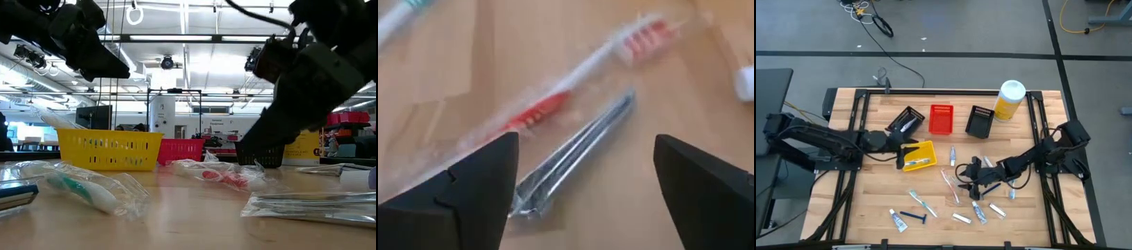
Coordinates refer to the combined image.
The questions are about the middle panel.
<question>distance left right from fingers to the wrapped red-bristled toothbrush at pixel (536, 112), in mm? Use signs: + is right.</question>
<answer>-24</answer>
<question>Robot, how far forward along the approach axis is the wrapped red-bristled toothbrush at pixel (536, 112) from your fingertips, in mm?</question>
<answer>50</answer>
